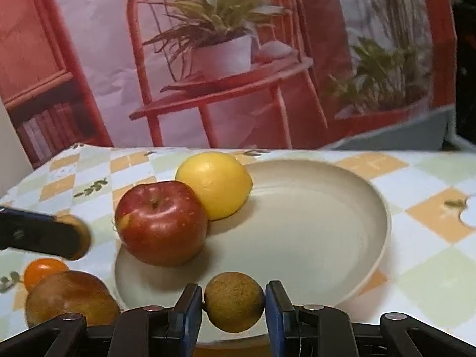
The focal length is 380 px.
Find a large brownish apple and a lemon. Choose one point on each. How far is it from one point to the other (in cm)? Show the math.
Large brownish apple: pixel (162, 220), depth ≈ 25.0 cm
Lemon: pixel (215, 176), depth ≈ 29.1 cm
Offset in the image plane ≈ 4.6 cm
Depth offset = 29.1 − 25.0 = 4.1 cm
Distance = √(offset in the image plane² + depth offset²) = √(4.6² + 4.1²) = 6.2 cm
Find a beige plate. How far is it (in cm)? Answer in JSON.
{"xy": [314, 227], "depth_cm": 27.8}
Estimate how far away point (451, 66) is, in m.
0.99
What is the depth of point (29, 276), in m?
0.28
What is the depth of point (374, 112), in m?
1.01
